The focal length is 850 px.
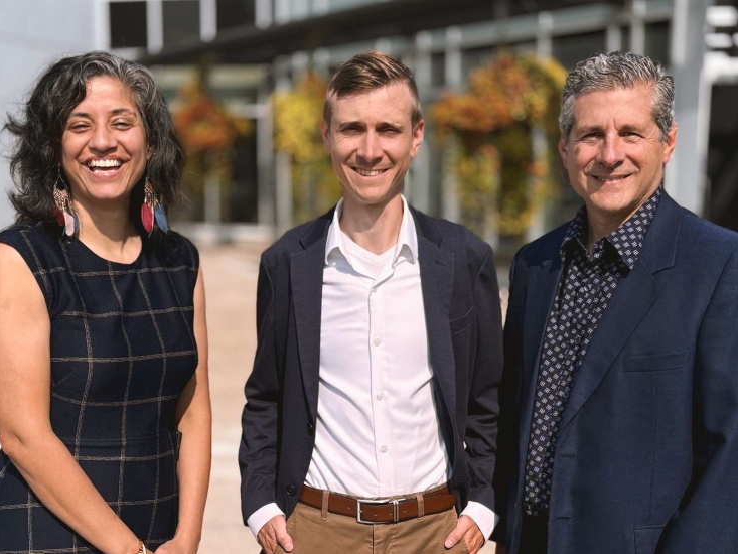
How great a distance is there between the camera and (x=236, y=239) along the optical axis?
20691 mm

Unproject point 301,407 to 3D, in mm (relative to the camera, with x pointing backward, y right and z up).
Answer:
(-2377, -189, -366)

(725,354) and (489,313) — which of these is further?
(489,313)

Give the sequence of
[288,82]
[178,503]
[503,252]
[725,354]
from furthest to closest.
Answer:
[288,82] > [503,252] > [178,503] > [725,354]

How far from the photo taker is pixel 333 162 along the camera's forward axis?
2384 millimetres

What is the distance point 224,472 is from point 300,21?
10786 mm

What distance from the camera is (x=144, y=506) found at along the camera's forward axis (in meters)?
2.11

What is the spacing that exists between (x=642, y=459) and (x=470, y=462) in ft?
1.94

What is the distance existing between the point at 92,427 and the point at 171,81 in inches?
789

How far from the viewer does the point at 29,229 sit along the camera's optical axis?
2.03m

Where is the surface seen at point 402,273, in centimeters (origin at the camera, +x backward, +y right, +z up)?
(-242, 9, 1)

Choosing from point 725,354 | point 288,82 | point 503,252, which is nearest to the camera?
point 725,354

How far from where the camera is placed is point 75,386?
1985 mm

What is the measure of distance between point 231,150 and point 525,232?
27.9 ft

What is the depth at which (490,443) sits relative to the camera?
8.05ft

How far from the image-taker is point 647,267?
2.03 m

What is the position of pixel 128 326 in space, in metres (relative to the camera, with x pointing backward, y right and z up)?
(-2.09, -0.59, -0.12)

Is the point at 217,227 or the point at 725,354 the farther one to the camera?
the point at 217,227

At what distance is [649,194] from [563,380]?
0.51m

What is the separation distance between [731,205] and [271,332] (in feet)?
45.4

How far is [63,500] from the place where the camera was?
6.40 ft

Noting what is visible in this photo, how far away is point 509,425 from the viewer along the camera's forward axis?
7.95 ft

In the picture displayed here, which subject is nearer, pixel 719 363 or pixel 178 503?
pixel 719 363
